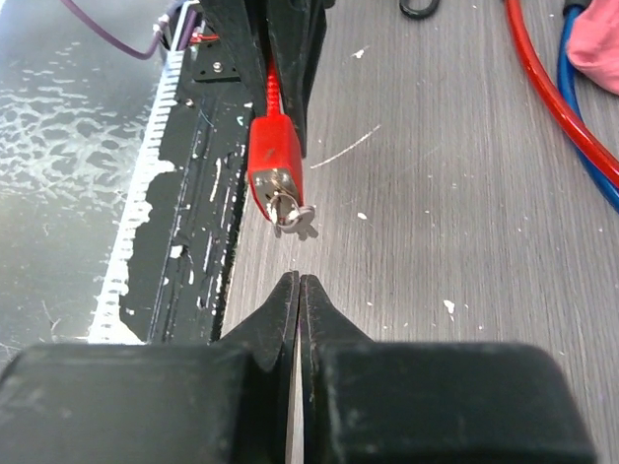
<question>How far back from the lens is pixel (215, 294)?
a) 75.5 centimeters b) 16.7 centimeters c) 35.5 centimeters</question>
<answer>c</answer>
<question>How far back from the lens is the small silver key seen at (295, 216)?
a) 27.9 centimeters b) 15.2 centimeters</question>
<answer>b</answer>
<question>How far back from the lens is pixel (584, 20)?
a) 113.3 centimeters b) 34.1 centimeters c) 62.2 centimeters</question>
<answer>b</answer>
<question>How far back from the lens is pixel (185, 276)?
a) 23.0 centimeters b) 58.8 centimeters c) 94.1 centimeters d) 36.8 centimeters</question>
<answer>d</answer>
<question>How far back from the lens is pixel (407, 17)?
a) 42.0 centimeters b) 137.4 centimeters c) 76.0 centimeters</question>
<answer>a</answer>
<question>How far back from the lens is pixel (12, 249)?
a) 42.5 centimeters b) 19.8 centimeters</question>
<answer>a</answer>
